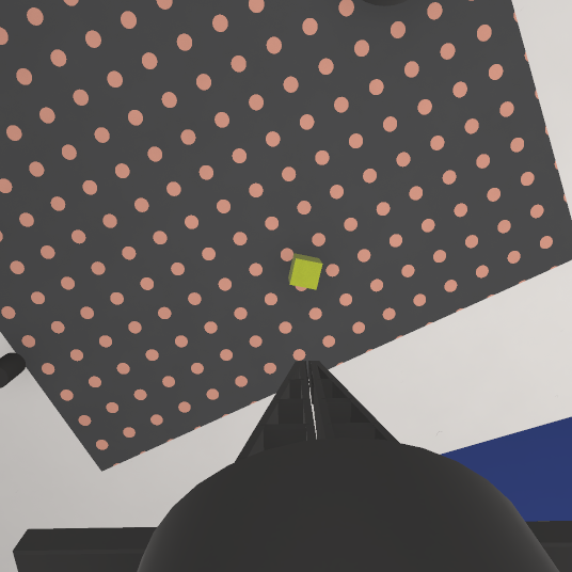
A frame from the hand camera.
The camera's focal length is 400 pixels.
In terms of depth, which comes first from the camera: point 566,395 or point 350,65?
[1] point 566,395 [2] point 350,65
Answer: [2] point 350,65
What's the distance from my viewpoint to the cap @ 3,370?
[1] 171 millimetres [2] 361 millimetres
Answer: [2] 361 millimetres
What's the depth of the cube @ 304,271 in this frame?
[1] 728 millimetres [2] 3063 millimetres [3] 1494 millimetres [4] 355 millimetres
Answer: [4] 355 millimetres
In three-dimensional space, how far apart are the cube @ 304,271 and the cap @ 3,370?
[1] 136 millimetres [2] 287 millimetres [3] 64 millimetres [4] 30 millimetres
Answer: [2] 287 millimetres
Guess how far point 68,274 is from the lens.
[1] 369 millimetres [2] 653 millimetres [3] 2041 millimetres [4] 1154 millimetres
Answer: [1] 369 millimetres
For this photo, is point 227,402 or point 225,2 closer to the camera?
[1] point 227,402 [2] point 225,2
Answer: [2] point 225,2
What's the distance to point 86,337 from the camera position?
[1] 766 millimetres [2] 195 millimetres [3] 98 millimetres [4] 386 millimetres
Answer: [4] 386 millimetres
From this vantage point, how far off is point 79,265?
[1] 91 millimetres [2] 182 millimetres [3] 367 millimetres [4] 45 millimetres
Answer: [3] 367 millimetres
